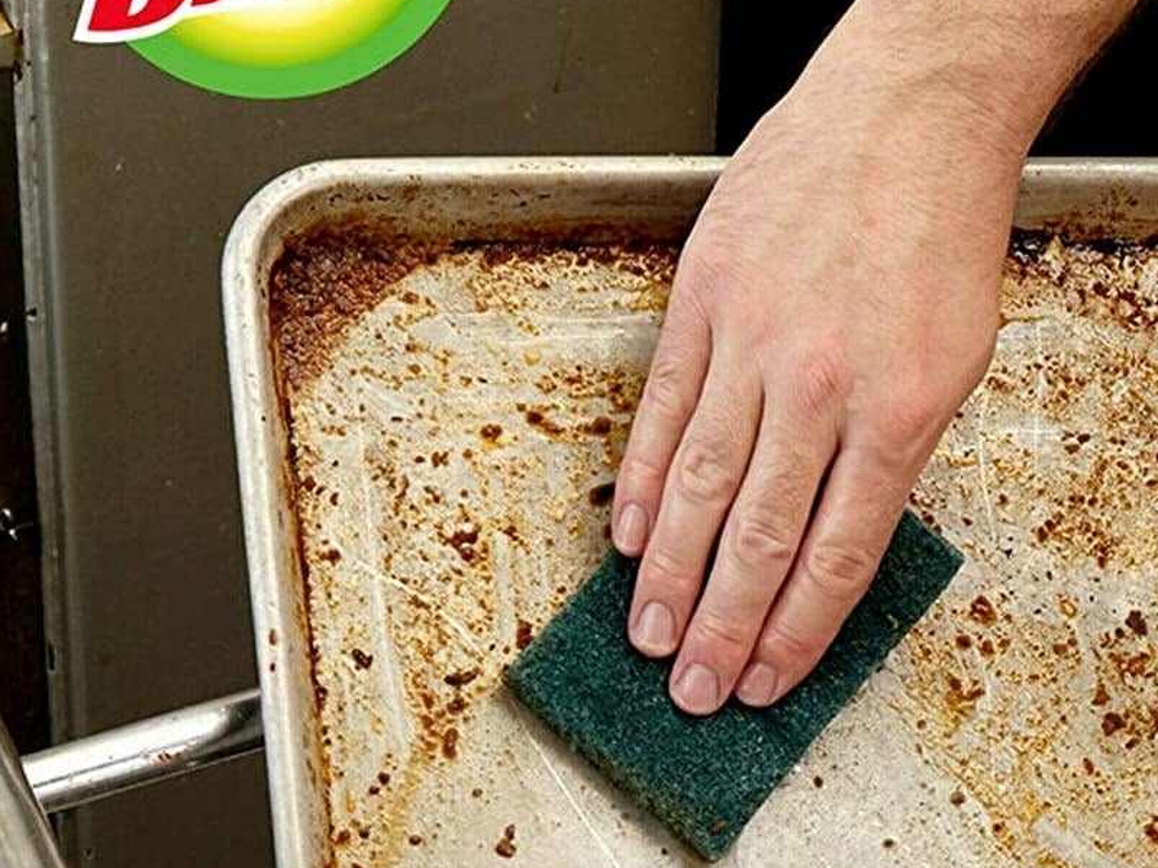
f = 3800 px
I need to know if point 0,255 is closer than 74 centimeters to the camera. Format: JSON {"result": false}
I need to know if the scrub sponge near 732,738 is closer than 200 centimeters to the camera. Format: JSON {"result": true}
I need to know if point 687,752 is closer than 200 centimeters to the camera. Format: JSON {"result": true}
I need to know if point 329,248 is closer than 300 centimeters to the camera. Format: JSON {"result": true}
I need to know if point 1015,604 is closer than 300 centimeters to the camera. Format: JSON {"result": true}
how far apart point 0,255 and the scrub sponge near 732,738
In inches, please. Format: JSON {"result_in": 18.7}
